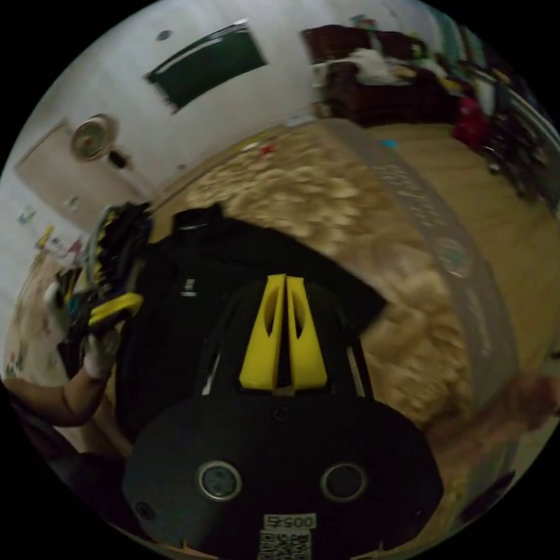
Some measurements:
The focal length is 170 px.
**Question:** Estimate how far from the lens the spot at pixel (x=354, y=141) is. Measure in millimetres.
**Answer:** 375mm.

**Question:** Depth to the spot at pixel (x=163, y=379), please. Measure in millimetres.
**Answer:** 305mm.

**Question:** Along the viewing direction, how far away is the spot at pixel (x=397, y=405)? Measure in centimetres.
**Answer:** 16.8cm.

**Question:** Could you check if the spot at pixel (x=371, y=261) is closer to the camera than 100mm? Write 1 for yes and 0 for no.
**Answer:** 0

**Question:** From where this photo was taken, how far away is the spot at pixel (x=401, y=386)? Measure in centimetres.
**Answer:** 17.6cm.

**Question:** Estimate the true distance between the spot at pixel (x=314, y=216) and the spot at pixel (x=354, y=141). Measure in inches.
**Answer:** 12.3in.

